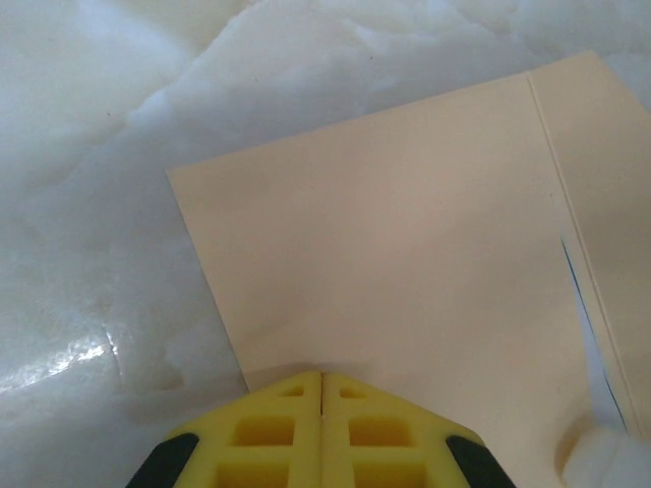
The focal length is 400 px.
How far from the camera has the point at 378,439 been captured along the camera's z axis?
0.074 meters

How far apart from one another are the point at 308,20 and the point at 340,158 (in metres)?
0.036

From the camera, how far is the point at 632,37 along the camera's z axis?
136 millimetres

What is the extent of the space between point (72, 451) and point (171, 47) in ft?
0.290

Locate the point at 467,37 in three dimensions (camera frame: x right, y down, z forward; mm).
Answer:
(43, -61, 115)

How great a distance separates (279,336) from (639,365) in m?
0.120

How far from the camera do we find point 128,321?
0.084 meters

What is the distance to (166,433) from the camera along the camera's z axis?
8.5cm

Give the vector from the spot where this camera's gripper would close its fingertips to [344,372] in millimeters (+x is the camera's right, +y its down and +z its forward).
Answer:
(5, -4, 3)

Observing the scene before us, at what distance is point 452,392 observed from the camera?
0.346ft

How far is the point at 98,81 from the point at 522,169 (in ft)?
0.369

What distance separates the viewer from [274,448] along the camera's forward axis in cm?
6.1

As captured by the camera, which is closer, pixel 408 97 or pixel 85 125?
pixel 85 125

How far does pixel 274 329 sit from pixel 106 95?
0.063 metres

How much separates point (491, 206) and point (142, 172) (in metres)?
0.091

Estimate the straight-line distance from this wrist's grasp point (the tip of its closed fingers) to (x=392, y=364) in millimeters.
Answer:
20

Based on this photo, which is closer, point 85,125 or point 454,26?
point 85,125

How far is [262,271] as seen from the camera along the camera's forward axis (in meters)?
0.093

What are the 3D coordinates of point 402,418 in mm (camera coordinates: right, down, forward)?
(15, 30, 71)

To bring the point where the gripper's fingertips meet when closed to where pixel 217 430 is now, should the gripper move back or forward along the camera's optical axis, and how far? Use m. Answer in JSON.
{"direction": "back", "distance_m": 0.028}

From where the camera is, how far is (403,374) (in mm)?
102

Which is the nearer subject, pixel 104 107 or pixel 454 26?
pixel 104 107

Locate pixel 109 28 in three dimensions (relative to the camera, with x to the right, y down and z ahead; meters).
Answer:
(-0.045, -0.047, 0.086)

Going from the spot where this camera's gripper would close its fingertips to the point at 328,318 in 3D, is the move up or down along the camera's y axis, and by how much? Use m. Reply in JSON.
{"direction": "up", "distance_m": 0.017}

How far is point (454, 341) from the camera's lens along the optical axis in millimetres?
107
